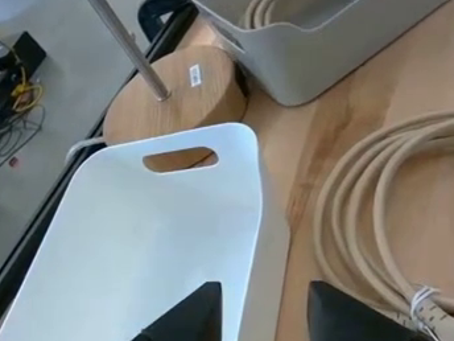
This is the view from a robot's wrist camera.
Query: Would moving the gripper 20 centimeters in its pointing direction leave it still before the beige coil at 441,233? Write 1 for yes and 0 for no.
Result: 0
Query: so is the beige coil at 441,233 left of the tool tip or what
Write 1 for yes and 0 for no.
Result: 0
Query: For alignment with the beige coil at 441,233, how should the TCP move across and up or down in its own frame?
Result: right 11.6 centimeters, down 3.3 centimeters
